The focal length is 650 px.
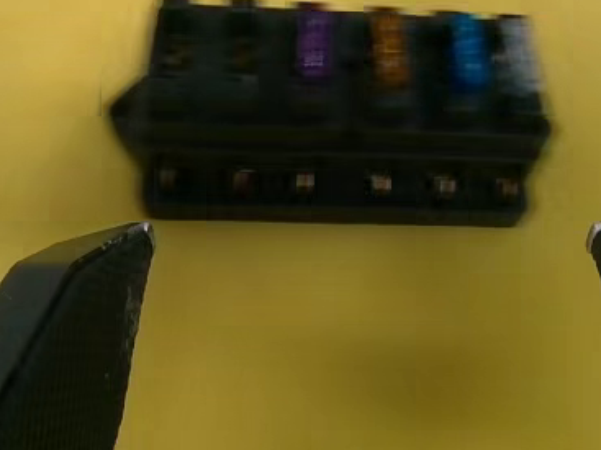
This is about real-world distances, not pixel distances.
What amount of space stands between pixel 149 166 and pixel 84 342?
0.078 metres

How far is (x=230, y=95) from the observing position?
13.7cm

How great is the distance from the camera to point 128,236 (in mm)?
93

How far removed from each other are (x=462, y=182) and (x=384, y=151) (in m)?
0.021

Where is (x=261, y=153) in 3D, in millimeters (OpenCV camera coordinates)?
(-9, -16, 144)

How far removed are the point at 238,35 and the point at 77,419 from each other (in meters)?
0.096

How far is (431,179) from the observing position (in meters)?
0.150

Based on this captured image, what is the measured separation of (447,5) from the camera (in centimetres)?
18.1

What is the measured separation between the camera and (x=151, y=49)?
141mm

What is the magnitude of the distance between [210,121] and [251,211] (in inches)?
0.96

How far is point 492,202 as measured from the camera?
0.150 meters

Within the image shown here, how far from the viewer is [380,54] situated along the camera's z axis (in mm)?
143

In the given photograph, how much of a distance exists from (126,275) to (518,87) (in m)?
0.096

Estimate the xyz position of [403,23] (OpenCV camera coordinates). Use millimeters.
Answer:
(24, -47, 149)

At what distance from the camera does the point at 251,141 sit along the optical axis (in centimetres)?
14.1

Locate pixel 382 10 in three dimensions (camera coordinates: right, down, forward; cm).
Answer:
(1.9, -5.1, 15.0)

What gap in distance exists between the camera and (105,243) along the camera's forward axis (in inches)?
3.43
